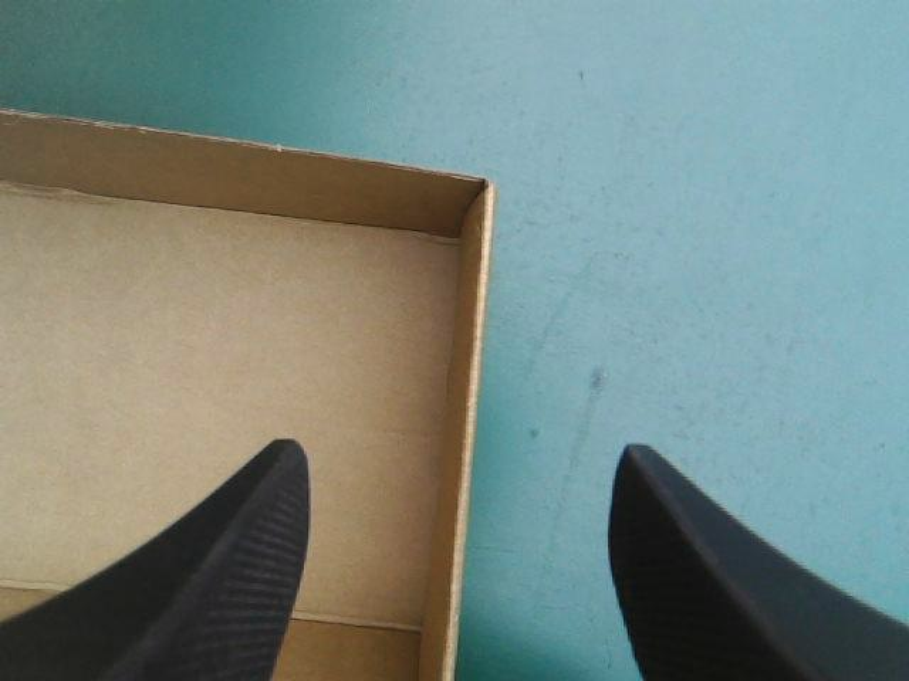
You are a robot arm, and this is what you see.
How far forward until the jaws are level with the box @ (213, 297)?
19.2 cm
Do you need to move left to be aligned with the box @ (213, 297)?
yes
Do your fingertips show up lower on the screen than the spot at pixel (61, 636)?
no
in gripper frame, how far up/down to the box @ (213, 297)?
3.3 cm down
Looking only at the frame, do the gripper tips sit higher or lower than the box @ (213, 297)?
lower
